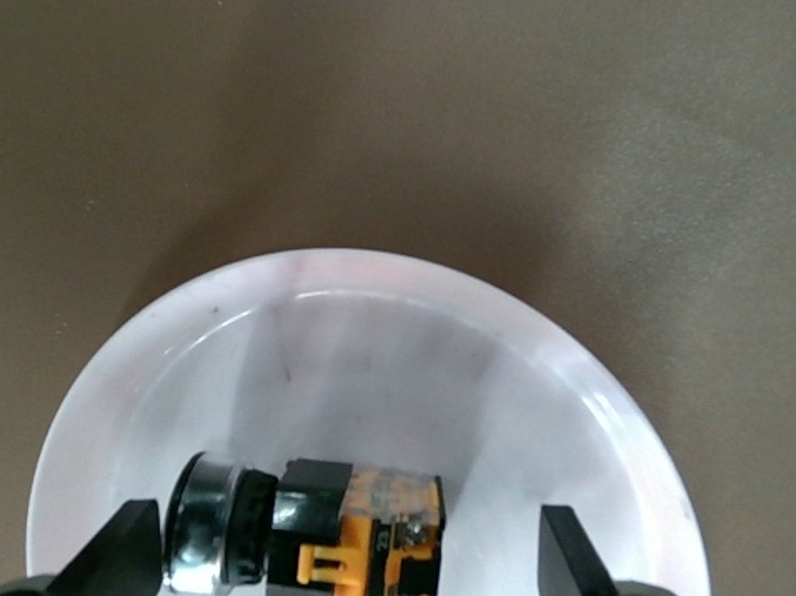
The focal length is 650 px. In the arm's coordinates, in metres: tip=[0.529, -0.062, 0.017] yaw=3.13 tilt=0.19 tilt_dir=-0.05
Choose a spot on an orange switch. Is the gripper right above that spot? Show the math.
Orange switch: at (320, 541)
Going straight down, the gripper lands at: (356, 520)
Gap right in the image ≈ -0.004 m
Gap up in the image ≈ 0.002 m
Image right, in the arm's axes = (cos(yaw), sin(yaw)) = (cos(3.13), sin(3.13)) = (-1.000, 0.012)
Image up, in the arm's axes = (-sin(yaw), cos(yaw)) = (-0.012, -1.000)
Move = gap right × image right + gap up × image up = -0.004 × (-1.000, 0.012) + 0.002 × (-0.012, -1.000) = (0.004, -0.002) m
Target = tip + move = (0.529, -0.062) + (0.004, -0.002) = (0.533, -0.064) m
Length of the move = √(0.004² + (-0.002)²) = 0.004 m
Lined up (within 0.02 m)? 0.004 < 0.02, so yes
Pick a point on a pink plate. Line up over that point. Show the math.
Pink plate: at (360, 302)
Going straight down, the gripper lands at: (356, 520)
Gap right in the image ≈ -0.002 m
Gap up in the image ≈ 0.054 m
Image right, in the arm's axes = (cos(yaw), sin(yaw)) = (cos(3.13), sin(3.13)) = (-1.000, 0.012)
Image up, in the arm's axes = (-sin(yaw), cos(yaw)) = (-0.012, -1.000)
Move = gap right × image right + gap up × image up = -0.002 × (-1.000, 0.012) + 0.054 × (-0.012, -1.000) = (0.001, -0.054) m
Target = tip + move = (0.529, -0.062) + (0.001, -0.054) = (0.530, -0.116) m
Length of the move = √(0.001² + (-0.054)²) = 0.054 m
Lined up before moving (within 0.02 m)? 0.054 ≥ 0.02, so no
